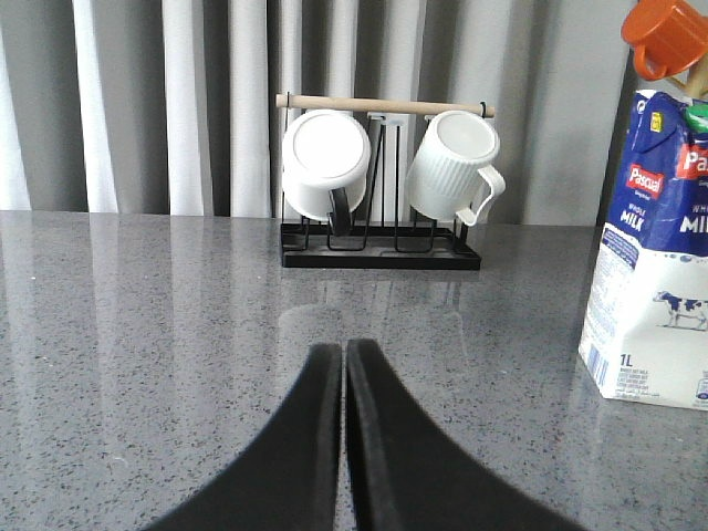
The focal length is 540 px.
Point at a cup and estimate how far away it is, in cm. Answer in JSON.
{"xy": [450, 170], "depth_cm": 55.6}
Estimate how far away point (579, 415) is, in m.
0.352
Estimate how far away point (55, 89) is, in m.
0.715
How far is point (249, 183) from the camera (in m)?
0.759
